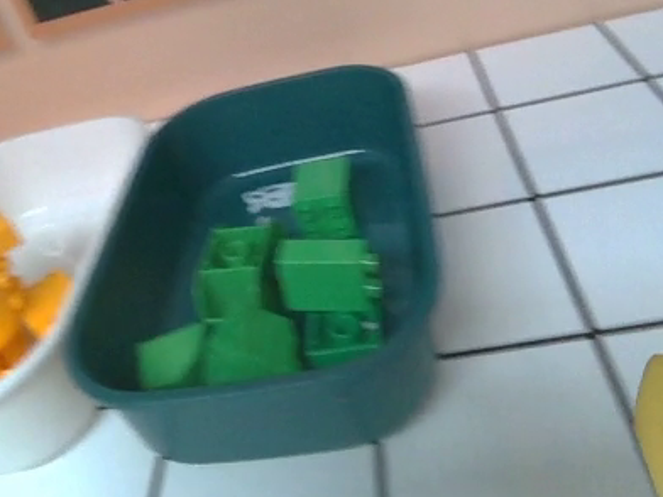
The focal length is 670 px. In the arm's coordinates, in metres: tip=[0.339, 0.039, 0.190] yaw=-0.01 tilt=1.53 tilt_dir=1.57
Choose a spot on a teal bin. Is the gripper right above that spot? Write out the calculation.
Teal bin: at (217, 166)
Going straight down, the gripper lands: below the picture
Gap right in the picture ≈ -0.094 m
Gap up in the picture ≈ 0.331 m
Picture right, in the arm's axes = (cos(yaw), sin(yaw)) = (cos(-0.01), sin(-0.01)) = (1.000, -0.010)
Picture up, in the arm's axes = (-sin(yaw), cos(yaw)) = (0.010, 1.000)
Move = gap right × picture right + gap up × picture up = -0.094 × (1.000, -0.010) + 0.331 × (0.010, 1.000) = (-0.091, 0.332) m
Target = tip + move = (0.339, 0.039) + (-0.091, 0.332) = (0.248, 0.371) m
Length of the move = √((-0.091)² + 0.332²) = 0.344 m
Lined up (within 0.02 m)? 0.344 ≥ 0.02, so no
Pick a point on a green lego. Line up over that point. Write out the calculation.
Green lego: at (322, 180)
Going straight down, the gripper lands: below the picture
Gap right in the picture ≈ -0.020 m
Gap up in the picture ≈ 0.267 m
Picture right, in the arm's axes = (cos(yaw), sin(yaw)) = (cos(-0.01), sin(-0.01)) = (1.000, -0.010)
Picture up, in the arm's axes = (-sin(yaw), cos(yaw)) = (0.010, 1.000)
Move = gap right × picture right + gap up × picture up = -0.020 × (1.000, -0.010) + 0.267 × (0.010, 1.000) = (-0.017, 0.267) m
Target = tip + move = (0.339, 0.039) + (-0.017, 0.267) = (0.322, 0.306) m
Length of the move = √((-0.017)² + 0.267²) = 0.268 m
Already lined up (within 0.02 m)? 0.268 ≥ 0.02, so no
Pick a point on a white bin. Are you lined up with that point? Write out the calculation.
White bin: at (56, 180)
Going straight down, the gripper lands: below the picture
Gap right in the picture ≈ -0.219 m
Gap up in the picture ≈ 0.355 m
Picture right, in the arm's axes = (cos(yaw), sin(yaw)) = (cos(-0.01), sin(-0.01)) = (1.000, -0.010)
Picture up, in the arm's axes = (-sin(yaw), cos(yaw)) = (0.010, 1.000)
Move = gap right × picture right + gap up × picture up = -0.219 × (1.000, -0.010) + 0.355 × (0.010, 1.000) = (-0.215, 0.357) m
Target = tip + move = (0.339, 0.039) + (-0.215, 0.357) = (0.124, 0.396) m
Length of the move = √((-0.215)² + 0.357²) = 0.417 m
Lined up (within 0.02 m)? 0.417 ≥ 0.02, so no
